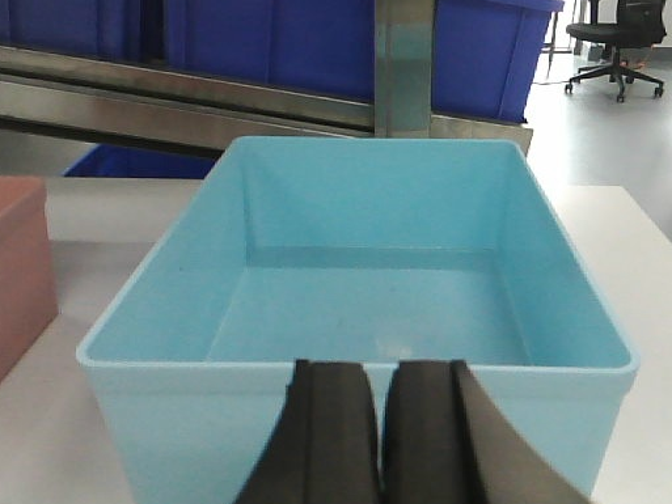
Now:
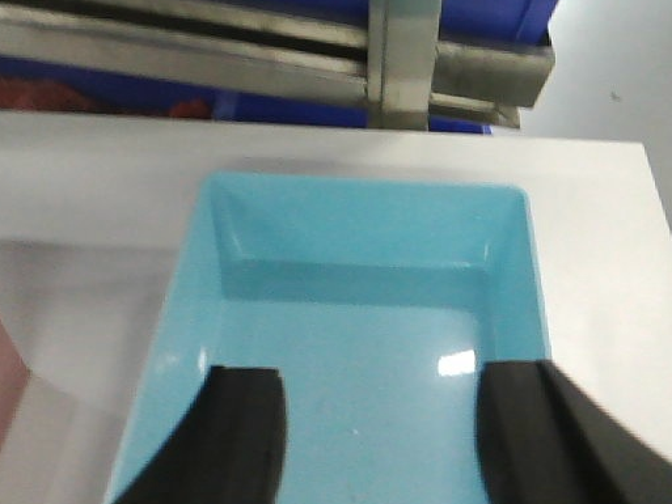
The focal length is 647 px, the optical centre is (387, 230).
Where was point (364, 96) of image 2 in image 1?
hidden
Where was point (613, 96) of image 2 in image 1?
hidden
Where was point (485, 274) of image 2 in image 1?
[484, 248]
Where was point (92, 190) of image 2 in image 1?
[130, 212]
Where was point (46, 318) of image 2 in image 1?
[78, 281]
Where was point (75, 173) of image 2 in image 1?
[116, 203]
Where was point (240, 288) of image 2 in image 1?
[259, 263]
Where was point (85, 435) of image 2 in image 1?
hidden
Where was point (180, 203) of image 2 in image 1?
hidden
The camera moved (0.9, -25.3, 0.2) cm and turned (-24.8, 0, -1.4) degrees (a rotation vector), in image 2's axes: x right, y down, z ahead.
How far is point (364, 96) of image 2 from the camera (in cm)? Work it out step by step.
Match in image 1: hidden, so can't triangulate
Estimated depth ≈ 63.1 cm
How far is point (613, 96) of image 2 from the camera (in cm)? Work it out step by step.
Match in image 1: hidden, so can't triangulate
Estimated depth ≈ 187.2 cm
